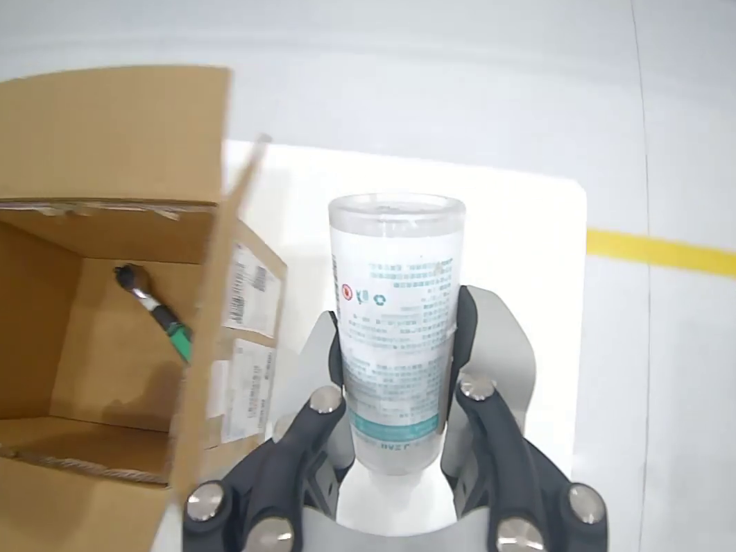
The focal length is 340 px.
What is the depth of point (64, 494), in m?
0.232
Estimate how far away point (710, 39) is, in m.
1.347
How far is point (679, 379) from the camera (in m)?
0.962
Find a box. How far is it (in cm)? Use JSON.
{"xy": [98, 170], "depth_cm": 28.8}
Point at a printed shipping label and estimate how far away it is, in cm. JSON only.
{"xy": [255, 290], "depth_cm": 35.4}
